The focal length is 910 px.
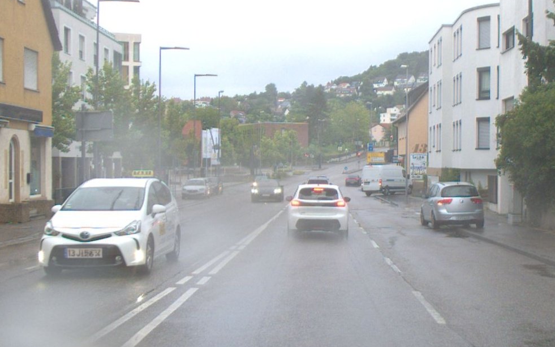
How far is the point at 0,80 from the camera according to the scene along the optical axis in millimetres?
31760

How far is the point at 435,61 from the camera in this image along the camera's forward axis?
6612 centimetres

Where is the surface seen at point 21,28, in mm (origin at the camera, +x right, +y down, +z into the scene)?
(-9297, -5051, 33860)

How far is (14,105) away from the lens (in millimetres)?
33007

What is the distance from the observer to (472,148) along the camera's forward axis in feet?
178

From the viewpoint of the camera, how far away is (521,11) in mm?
36628

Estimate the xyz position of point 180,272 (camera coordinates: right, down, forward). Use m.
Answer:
(-1.68, 1.64, 16.01)

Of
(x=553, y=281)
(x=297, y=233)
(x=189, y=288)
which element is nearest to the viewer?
(x=189, y=288)

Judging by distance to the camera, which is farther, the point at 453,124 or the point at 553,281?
the point at 453,124

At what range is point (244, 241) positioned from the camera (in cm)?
2348

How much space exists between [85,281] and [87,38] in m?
62.2

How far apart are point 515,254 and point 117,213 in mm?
9246

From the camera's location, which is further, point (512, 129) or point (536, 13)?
point (536, 13)

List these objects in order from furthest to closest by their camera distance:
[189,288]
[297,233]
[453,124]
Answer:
[453,124]
[297,233]
[189,288]

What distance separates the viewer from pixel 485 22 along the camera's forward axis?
5333 cm

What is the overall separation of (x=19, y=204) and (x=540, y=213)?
17754 millimetres

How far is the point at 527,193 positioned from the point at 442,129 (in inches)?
1280

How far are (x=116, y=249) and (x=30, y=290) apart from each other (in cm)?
202

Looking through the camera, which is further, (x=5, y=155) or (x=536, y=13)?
(x=536, y=13)

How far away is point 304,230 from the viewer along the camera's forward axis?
24303 millimetres

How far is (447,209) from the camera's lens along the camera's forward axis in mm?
30356

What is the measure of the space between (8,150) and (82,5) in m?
44.6

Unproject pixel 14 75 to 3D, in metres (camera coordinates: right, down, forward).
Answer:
(-9.29, -3.32, 32.99)
